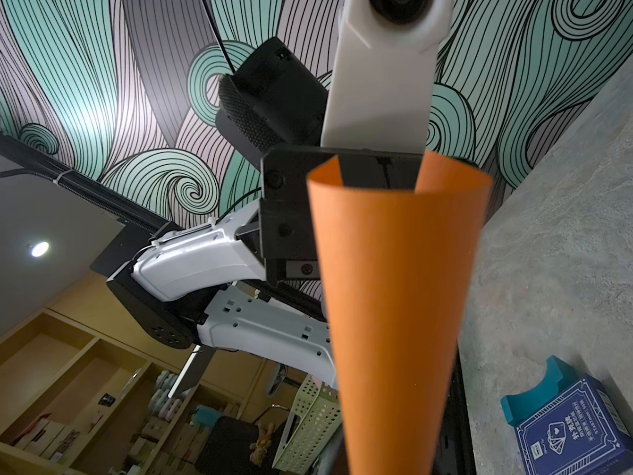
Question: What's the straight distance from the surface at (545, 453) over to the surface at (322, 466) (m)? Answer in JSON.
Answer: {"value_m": 0.289}

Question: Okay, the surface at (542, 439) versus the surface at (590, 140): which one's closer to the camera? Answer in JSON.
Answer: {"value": "surface at (542, 439)"}

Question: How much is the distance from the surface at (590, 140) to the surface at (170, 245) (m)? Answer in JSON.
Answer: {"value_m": 0.536}

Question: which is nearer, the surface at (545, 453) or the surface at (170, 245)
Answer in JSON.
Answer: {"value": "surface at (545, 453)"}

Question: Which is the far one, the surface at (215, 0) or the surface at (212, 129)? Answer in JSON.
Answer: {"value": "surface at (212, 129)"}

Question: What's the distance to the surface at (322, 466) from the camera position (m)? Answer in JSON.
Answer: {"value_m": 0.068}

